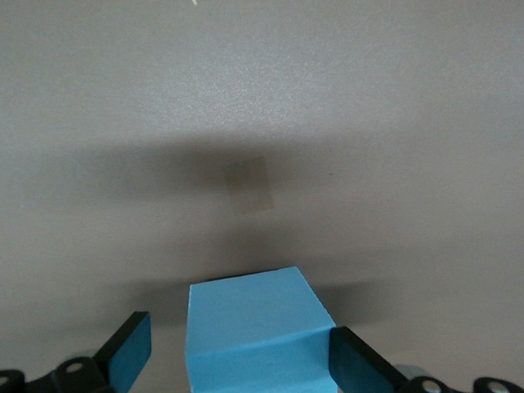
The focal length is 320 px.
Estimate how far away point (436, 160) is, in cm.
17.3
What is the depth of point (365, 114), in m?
0.165
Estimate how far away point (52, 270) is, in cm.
17.0
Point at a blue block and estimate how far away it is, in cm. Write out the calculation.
Position in the image: (257, 337)
Opposite edges: (187, 330), (329, 330)
Apparent size = 329 - 187 = 142 px
Actual size ≈ 6.1 cm
Distance = focal length * actual size / apparent size = 320 * 6.1 / 142 = 13.7 cm
